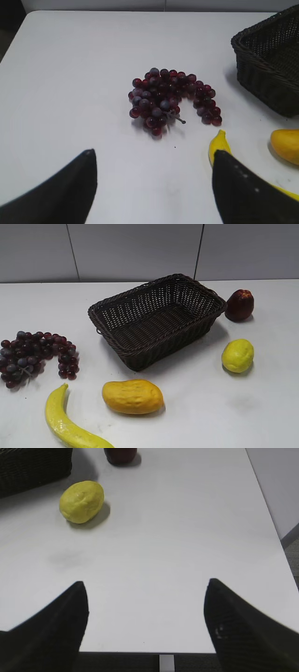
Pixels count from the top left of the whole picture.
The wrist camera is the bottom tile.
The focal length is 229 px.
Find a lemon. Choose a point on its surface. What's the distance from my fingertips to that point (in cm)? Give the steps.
Where the fingertips would meet: pixel (148, 599), depth ~ 12.1 cm
Lemon: pixel (81, 501), depth ~ 40.3 cm
Ahead = object depth - fingertip depth = 40.3 - 12.1 = 28.2 cm
Right of the fingertips ~ -11.9 cm
Down from the fingertips ~ -11.3 cm
Distance = sqrt(ahead**2 + right**2 + down**2) = sqrt(28.2**2 + (-11.9)**2 + (-11.3)**2) = 32.6 cm
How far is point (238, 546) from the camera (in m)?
0.412
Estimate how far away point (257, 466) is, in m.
0.539
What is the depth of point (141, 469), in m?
0.547
